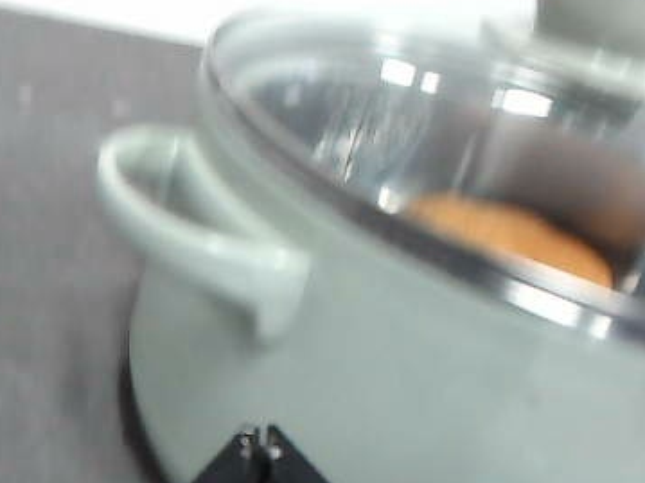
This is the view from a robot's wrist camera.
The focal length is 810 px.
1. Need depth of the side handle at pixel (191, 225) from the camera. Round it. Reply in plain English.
The side handle at pixel (191, 225) is at a depth of 21 cm.
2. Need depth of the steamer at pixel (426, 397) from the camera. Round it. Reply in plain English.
The steamer at pixel (426, 397) is at a depth of 19 cm.
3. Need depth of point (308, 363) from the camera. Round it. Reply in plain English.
Point (308, 363) is at a depth of 20 cm.
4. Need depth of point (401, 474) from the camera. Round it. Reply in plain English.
Point (401, 474) is at a depth of 19 cm.
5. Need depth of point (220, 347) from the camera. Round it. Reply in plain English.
Point (220, 347) is at a depth of 21 cm.
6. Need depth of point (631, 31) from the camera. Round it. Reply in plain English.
Point (631, 31) is at a depth of 25 cm.
